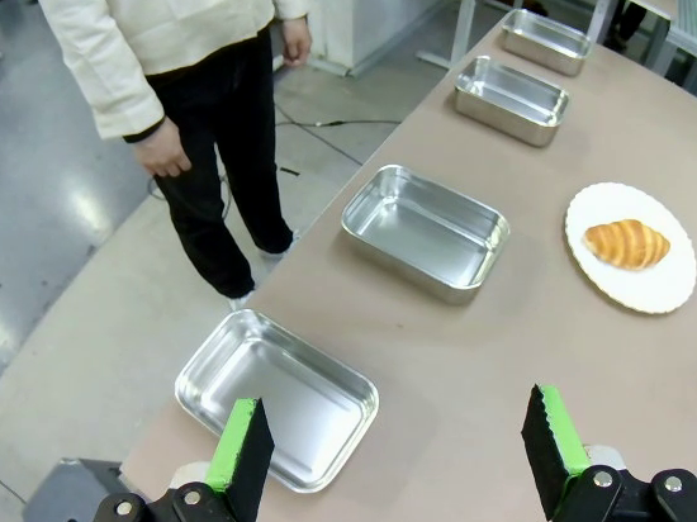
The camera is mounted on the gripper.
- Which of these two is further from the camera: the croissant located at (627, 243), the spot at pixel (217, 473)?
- The croissant located at (627, 243), by depth.
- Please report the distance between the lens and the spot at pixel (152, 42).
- The camera is 25.9 in from the spot at pixel (152, 42).
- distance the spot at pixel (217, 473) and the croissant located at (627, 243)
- It comes to 23.6 in.
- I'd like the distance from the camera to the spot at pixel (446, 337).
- Depth: 20.2 in.
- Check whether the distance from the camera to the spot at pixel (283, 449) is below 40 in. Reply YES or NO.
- YES
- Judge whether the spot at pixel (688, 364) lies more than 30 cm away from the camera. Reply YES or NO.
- YES
